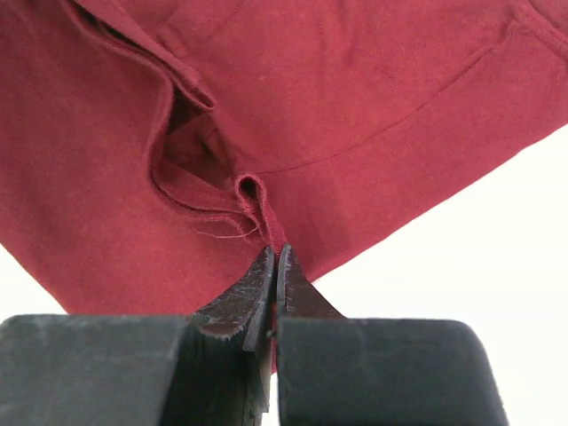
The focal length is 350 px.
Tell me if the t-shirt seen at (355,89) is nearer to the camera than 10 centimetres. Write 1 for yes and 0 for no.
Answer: 0
